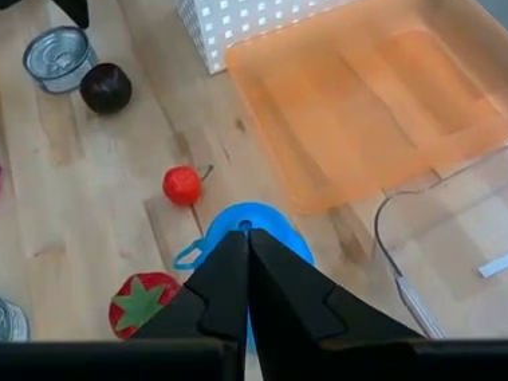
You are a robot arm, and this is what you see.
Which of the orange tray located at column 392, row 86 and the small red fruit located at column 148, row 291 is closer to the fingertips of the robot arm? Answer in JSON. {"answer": "small red fruit"}
